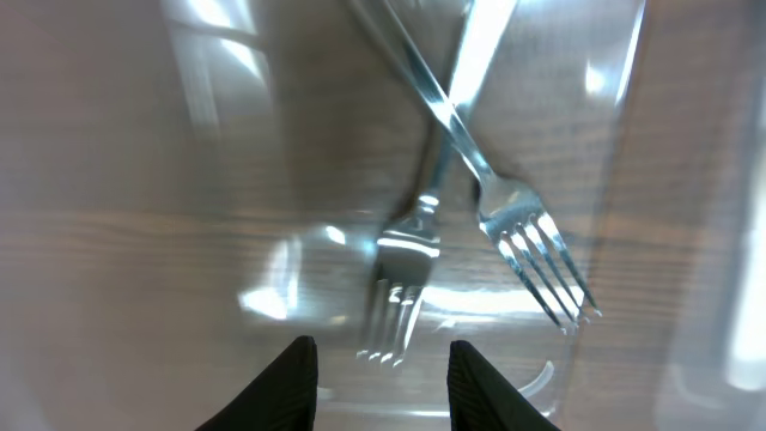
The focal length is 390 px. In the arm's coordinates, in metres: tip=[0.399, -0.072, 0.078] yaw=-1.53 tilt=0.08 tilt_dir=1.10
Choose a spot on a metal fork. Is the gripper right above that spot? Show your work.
Metal fork: pixel (408, 241)
Where the gripper would land: (394, 221)
Offset right in the picture ≈ 0.006 m
Offset up in the picture ≈ -0.009 m
Picture right, in the arm's axes = (cos(yaw), sin(yaw)) = (cos(-1.53), sin(-1.53)) = (0.041, -0.999)
Picture up, in the arm's axes = (-sin(yaw), cos(yaw)) = (0.999, 0.041)
Move = offset right · picture right + offset up · picture up = 0.006 · (0.041, -0.999) + (-0.009) · (0.999, 0.041) = (-0.009, -0.006) m
New position = tip + move = (0.399, -0.072) + (-0.009, -0.006) = (0.390, -0.078) m
Distance to move = √((-0.009)² + (-0.006)²) = 0.011 m
Lined up (within 0.02 m)? 0.011 < 0.02, so yes
